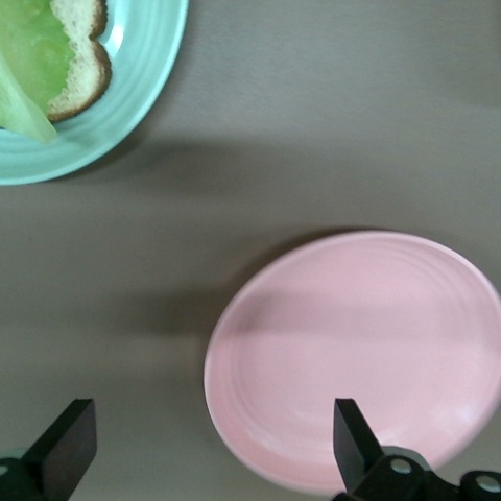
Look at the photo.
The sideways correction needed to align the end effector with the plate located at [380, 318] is 4.0 in to the right.
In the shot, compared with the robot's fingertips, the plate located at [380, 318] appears higher.
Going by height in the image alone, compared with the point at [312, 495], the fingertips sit higher.
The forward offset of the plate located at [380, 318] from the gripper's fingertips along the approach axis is 4.1 in.
